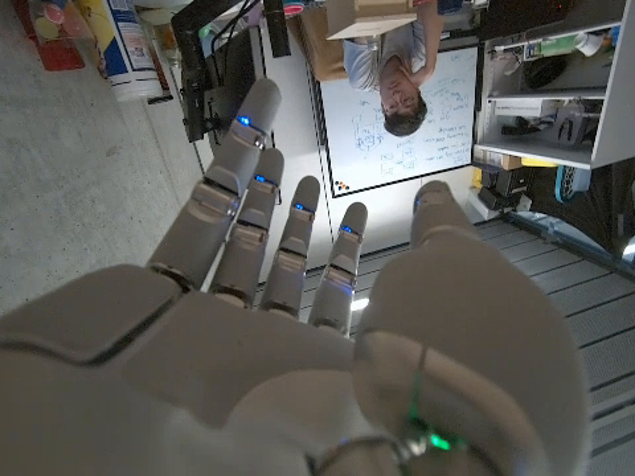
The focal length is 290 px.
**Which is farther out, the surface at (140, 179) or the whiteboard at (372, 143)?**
the whiteboard at (372, 143)

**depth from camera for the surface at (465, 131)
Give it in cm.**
221.7 centimeters

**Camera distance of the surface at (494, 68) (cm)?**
216.4 centimeters

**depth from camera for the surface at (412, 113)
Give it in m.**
1.321 meters

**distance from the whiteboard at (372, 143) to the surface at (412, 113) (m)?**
0.789 meters

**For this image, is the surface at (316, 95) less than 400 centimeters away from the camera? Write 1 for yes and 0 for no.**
1

